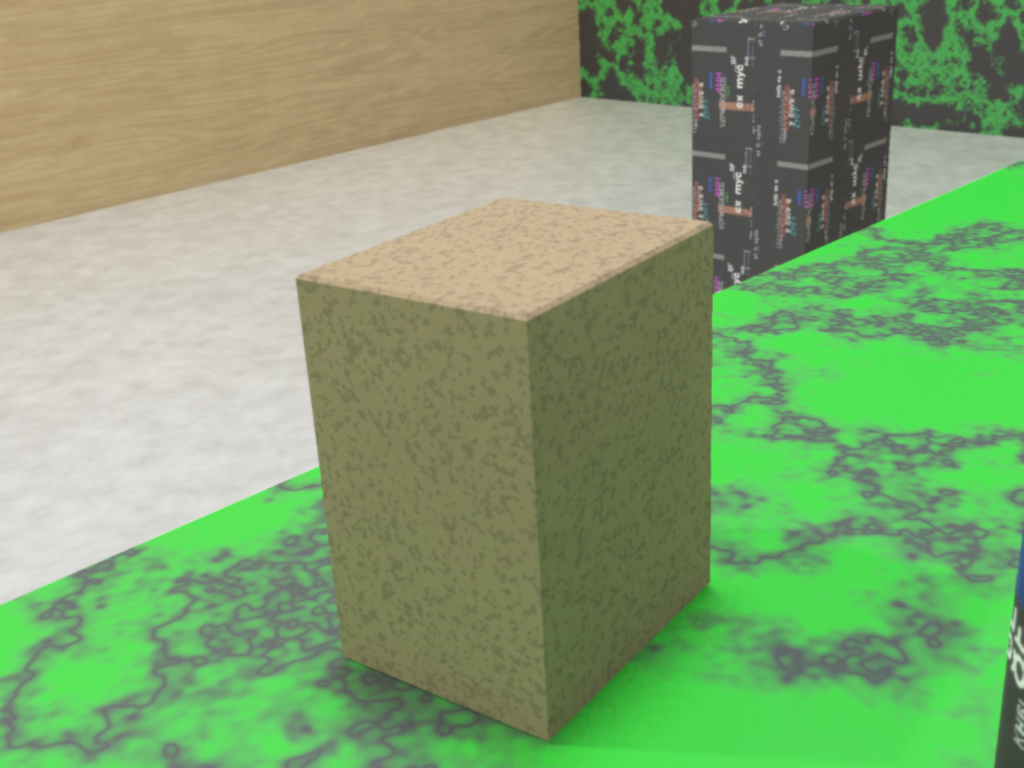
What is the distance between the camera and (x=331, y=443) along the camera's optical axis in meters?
0.245

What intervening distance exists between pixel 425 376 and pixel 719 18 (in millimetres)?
1693

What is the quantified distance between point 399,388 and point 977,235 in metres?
0.397

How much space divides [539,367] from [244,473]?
66.23 inches

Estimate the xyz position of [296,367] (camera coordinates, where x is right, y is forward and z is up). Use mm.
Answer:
(-397, 2241, 30)

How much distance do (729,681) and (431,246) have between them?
109mm

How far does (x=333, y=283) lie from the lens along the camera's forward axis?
22.9 centimetres

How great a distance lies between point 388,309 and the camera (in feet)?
0.731

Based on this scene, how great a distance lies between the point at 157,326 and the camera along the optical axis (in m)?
2.505

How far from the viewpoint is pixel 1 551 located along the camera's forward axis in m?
1.651

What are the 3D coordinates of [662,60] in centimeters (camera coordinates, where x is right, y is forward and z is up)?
(56.7, 458.1, 121.9)

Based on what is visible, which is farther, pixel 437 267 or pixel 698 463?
pixel 698 463

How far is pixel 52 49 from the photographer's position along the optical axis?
10.857 feet

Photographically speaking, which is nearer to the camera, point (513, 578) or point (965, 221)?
point (513, 578)

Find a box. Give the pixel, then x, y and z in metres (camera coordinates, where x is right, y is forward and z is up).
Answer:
(515, 448), at (0.001, 0.216, -0.011)

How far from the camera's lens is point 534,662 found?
23.2cm

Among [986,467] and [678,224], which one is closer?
[678,224]

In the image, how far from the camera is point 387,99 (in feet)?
13.752
